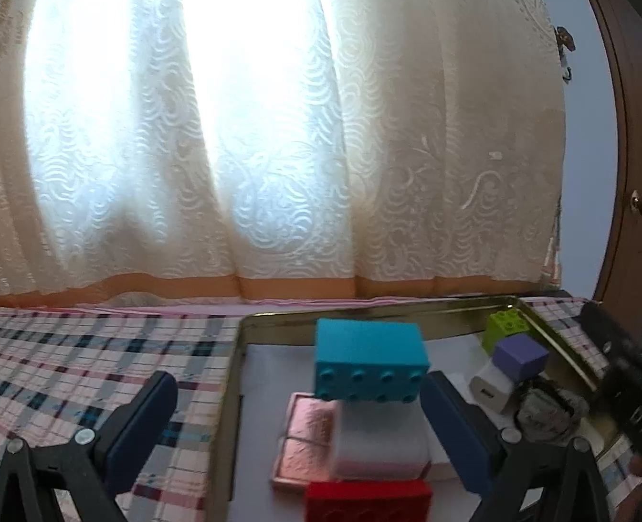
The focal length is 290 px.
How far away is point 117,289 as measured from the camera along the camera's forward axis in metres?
0.35

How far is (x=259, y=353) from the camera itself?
0.24 m

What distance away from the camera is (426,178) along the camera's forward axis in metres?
0.30

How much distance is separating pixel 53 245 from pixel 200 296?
24.2 centimetres

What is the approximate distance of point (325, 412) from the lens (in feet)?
0.57

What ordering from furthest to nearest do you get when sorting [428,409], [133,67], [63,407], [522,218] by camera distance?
[522,218]
[133,67]
[63,407]
[428,409]

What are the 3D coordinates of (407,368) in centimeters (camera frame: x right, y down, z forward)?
(4.7, 5.6, 14.2)

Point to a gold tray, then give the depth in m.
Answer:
(236,393), 0.190 m

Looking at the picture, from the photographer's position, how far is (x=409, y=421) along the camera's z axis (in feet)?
0.48

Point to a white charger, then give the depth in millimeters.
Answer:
[491,388], 183 millimeters

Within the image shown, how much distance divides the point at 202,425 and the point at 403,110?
0.34m

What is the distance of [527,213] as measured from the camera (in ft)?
1.06

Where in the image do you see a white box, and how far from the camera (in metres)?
(378, 441), 0.134 metres

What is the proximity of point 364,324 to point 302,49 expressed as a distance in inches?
9.95

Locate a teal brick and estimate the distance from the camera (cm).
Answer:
(370, 360), 14.3 cm

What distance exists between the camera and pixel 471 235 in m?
0.33

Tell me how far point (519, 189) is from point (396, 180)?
0.570 ft

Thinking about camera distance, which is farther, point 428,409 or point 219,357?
point 219,357

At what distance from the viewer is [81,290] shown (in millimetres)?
318

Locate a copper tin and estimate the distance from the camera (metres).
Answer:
[306,436], 0.155 metres

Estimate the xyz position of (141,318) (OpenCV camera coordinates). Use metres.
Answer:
(-0.223, 0.067, 0.309)

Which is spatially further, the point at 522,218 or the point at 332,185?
the point at 522,218

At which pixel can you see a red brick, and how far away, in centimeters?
[365,510], 10.0 centimeters
